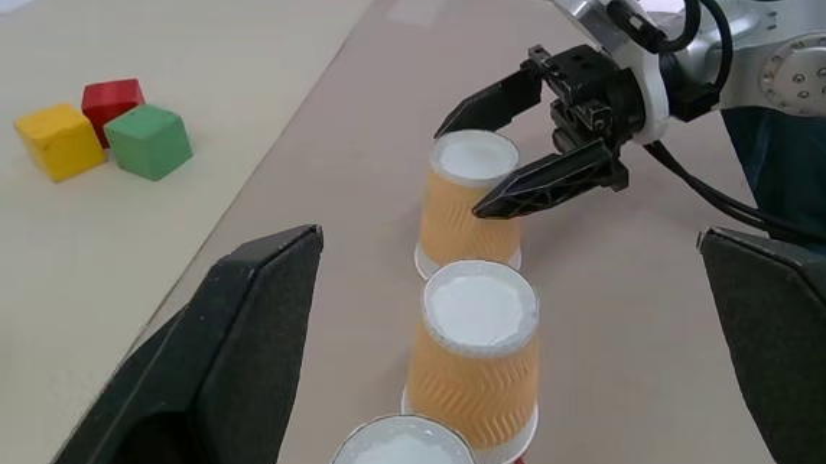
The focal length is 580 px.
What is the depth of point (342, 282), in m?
0.36
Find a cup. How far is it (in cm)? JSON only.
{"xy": [472, 373], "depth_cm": 23.9}
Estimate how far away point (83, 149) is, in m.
0.44
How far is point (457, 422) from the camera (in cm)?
25.6
